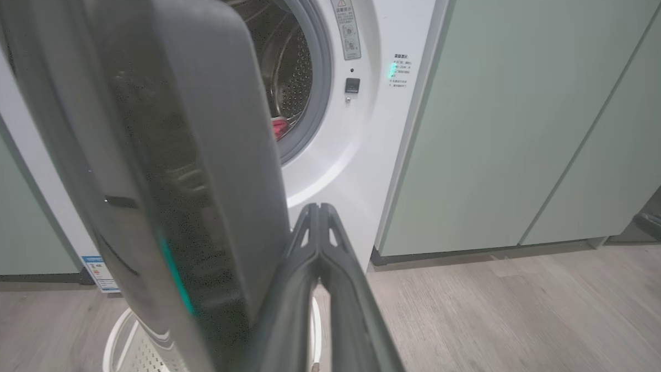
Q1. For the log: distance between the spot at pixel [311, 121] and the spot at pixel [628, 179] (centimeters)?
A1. About 90 cm.

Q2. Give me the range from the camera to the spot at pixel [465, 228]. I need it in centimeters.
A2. About 69 cm.

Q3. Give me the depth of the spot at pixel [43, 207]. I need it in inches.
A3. About 18 in.

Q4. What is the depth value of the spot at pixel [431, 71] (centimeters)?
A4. About 45 cm.

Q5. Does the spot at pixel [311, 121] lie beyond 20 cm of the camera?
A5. Yes.

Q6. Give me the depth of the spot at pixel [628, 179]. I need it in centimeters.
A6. About 71 cm.

